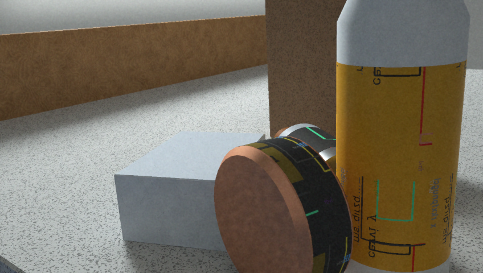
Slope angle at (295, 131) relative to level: 22 deg
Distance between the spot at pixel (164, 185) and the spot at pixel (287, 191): 11.3 cm
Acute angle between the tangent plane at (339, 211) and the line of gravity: 19 deg
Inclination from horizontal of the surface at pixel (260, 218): 90 deg
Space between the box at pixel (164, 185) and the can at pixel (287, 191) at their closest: 0.5 cm
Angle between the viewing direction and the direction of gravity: 74 deg
